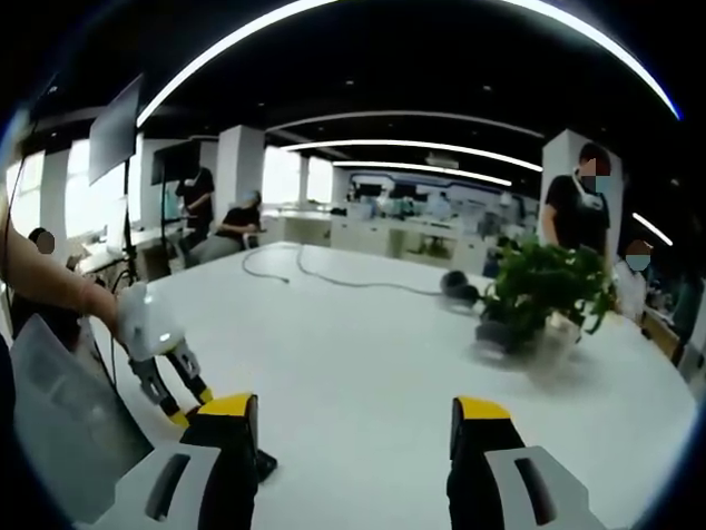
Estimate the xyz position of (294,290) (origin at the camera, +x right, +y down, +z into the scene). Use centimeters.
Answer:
(-17.9, 7.6, 70.5)

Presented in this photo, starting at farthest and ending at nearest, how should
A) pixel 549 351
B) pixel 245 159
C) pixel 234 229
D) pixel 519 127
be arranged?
pixel 245 159 → pixel 519 127 → pixel 234 229 → pixel 549 351

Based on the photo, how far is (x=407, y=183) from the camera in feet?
16.84

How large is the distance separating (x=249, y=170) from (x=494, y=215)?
12.793 ft

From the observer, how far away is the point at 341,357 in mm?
415

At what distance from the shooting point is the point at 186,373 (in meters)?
0.22

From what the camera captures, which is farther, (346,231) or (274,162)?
(274,162)

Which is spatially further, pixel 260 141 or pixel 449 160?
pixel 449 160

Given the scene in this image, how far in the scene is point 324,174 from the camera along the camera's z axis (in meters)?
5.31

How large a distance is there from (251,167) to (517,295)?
13.629 feet

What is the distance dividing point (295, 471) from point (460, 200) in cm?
562.8

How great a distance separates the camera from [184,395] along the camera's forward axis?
10.12 inches

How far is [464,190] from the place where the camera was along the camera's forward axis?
4.85 metres

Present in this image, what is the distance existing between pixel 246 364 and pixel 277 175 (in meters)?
4.95

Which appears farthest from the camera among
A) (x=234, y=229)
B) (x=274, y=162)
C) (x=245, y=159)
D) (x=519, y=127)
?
(x=274, y=162)

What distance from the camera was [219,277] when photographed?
75.4cm

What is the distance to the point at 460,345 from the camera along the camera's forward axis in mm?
467

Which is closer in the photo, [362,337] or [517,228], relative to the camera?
[362,337]

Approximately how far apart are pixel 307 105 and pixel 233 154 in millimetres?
1444

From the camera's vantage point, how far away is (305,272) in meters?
0.88

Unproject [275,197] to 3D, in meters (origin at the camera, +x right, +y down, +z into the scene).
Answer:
(-1.629, -1.448, 4.678)

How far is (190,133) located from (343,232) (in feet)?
10.99

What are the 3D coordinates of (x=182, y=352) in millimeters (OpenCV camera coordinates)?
(-216, 105, 224)
